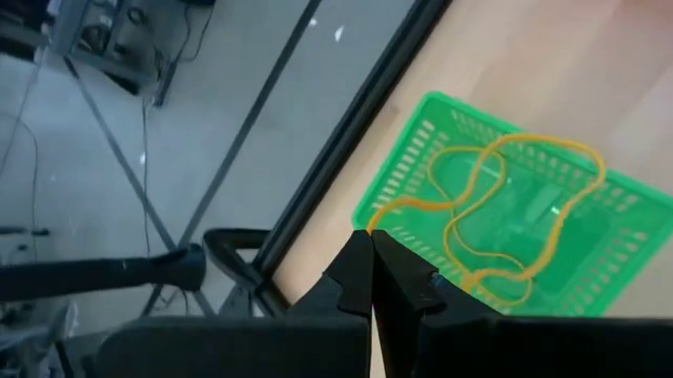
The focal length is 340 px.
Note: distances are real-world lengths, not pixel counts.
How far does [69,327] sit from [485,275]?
3316 millimetres

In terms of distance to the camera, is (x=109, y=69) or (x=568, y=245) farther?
(x=109, y=69)

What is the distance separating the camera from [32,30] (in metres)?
2.027

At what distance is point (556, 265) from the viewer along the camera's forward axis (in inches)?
8.94

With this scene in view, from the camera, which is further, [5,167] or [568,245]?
[5,167]

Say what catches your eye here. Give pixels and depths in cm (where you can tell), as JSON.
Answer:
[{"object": "yellow rubber band", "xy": [554, 233]}, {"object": "green basket", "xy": [589, 267], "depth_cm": 21.5}]

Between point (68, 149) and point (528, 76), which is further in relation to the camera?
point (68, 149)

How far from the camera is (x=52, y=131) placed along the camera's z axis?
3.289 m

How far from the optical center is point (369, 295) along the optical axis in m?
0.066

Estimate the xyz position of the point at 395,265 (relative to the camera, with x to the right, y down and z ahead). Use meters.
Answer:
(0.013, 0.017, 0.079)

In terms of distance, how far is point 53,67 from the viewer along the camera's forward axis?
3331mm

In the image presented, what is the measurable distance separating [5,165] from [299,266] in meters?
5.135

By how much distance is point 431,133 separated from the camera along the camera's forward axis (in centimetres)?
25.3

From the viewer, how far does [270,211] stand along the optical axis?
152.5 cm

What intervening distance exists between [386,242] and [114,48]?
302.1 centimetres

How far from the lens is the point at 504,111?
10.12 inches

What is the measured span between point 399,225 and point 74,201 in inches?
136.12

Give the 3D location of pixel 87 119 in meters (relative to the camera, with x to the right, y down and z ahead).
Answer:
(-2.125, -0.620, 2.849)
